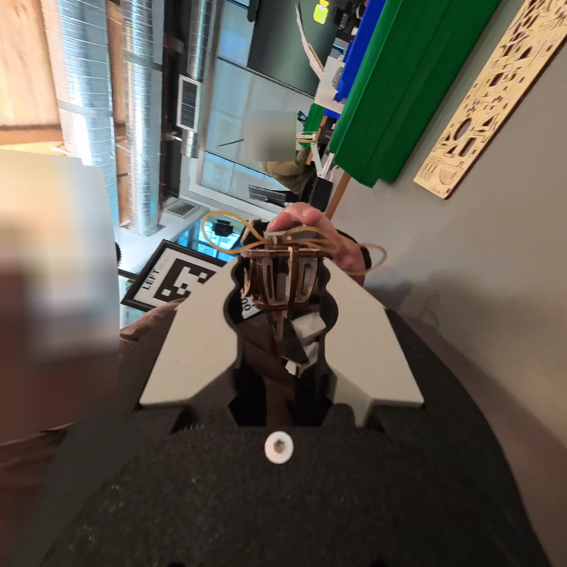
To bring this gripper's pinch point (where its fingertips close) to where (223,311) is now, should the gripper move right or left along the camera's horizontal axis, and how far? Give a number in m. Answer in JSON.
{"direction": "left", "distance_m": 0.022}

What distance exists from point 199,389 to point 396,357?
0.059 meters

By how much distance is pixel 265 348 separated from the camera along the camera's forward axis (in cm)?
40.1

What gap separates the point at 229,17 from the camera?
389.0cm

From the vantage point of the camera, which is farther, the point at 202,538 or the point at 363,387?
the point at 363,387

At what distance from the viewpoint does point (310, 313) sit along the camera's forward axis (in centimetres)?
20.6

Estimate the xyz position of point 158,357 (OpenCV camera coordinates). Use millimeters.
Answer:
(-39, 23, 74)

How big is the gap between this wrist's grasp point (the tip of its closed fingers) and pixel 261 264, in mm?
22

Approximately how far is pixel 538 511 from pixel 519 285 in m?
0.109

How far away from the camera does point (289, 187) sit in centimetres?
225.3

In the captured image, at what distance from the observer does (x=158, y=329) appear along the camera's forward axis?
84mm

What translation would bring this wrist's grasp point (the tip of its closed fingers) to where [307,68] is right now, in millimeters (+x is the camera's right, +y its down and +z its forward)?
(303, -2682, 2838)

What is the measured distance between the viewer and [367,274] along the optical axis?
0.350 meters

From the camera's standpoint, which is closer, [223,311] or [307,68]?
[223,311]

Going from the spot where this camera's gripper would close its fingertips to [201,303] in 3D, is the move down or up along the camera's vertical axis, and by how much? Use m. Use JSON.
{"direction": "down", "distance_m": 0.023}

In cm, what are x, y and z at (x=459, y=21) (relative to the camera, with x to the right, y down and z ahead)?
(19.8, -29.5, 26.7)

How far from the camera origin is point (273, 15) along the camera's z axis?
2767 millimetres

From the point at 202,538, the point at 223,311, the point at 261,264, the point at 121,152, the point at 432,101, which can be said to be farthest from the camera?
the point at 121,152

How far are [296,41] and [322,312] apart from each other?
4006 mm

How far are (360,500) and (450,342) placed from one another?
17.2cm

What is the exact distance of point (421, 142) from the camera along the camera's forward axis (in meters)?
0.327

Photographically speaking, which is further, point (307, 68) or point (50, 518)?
point (307, 68)

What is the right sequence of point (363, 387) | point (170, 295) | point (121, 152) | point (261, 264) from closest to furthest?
point (363, 387), point (261, 264), point (170, 295), point (121, 152)

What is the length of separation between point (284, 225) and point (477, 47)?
0.329m

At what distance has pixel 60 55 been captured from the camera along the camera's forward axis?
1.970 m

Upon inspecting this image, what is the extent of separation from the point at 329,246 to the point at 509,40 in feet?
0.847

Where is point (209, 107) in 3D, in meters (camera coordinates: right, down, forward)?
(-1.426, -3.395, 4.584)
